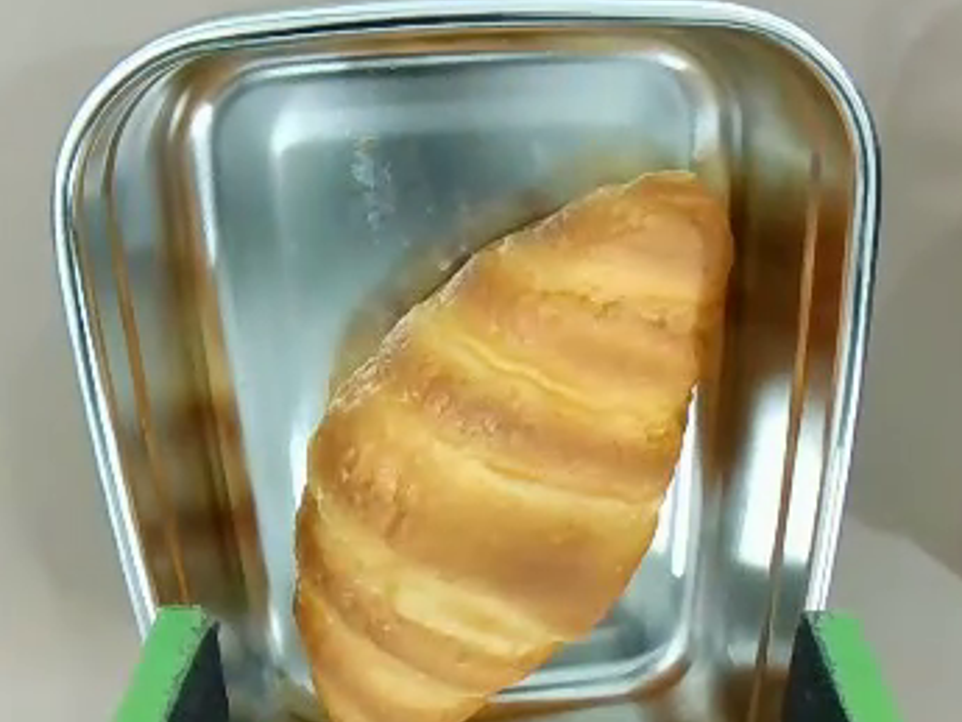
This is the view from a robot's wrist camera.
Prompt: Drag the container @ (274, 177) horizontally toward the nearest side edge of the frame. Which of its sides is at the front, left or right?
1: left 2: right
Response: 1

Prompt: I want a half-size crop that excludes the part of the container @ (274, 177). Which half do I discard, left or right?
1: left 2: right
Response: 1

